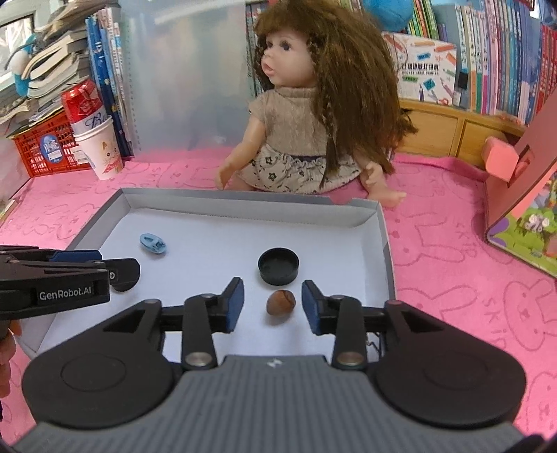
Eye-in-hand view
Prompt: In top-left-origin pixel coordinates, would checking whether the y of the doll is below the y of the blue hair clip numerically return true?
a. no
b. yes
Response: b

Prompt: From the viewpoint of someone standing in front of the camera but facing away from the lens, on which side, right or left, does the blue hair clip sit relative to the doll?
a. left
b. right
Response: a

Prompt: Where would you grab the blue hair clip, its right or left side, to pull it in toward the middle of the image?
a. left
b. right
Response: b

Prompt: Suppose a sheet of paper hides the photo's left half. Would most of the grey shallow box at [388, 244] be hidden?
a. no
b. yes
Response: a

